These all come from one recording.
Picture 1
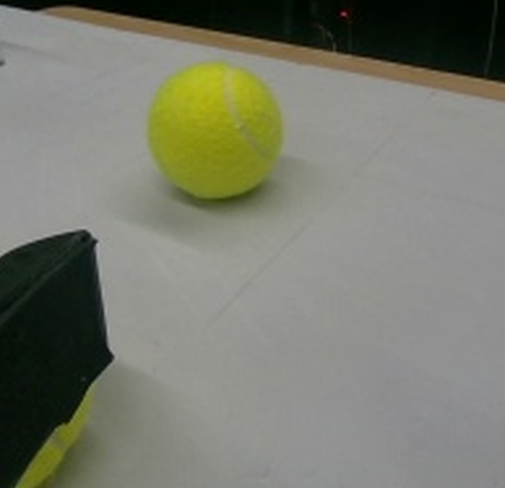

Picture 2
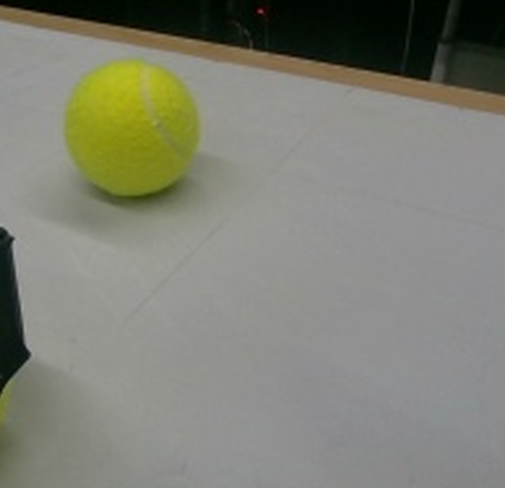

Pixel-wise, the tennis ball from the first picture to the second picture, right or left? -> Left.
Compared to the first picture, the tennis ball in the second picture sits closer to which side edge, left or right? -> Left.
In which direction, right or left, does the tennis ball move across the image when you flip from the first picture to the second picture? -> Left.
